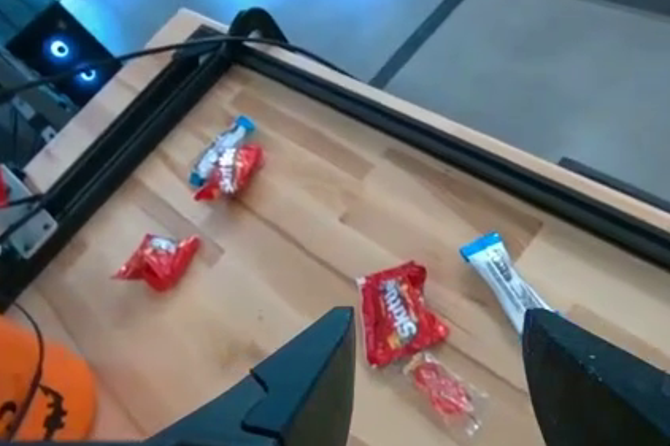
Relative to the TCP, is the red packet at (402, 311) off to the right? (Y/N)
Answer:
N.
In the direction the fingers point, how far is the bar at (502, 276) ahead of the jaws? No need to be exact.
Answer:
255 mm.
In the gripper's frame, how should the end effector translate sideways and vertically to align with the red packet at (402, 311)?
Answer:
Left: 12 mm and down: 127 mm.
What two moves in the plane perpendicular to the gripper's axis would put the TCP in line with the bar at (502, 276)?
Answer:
Right: 62 mm and down: 98 mm.
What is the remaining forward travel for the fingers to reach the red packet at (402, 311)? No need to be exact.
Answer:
256 mm.
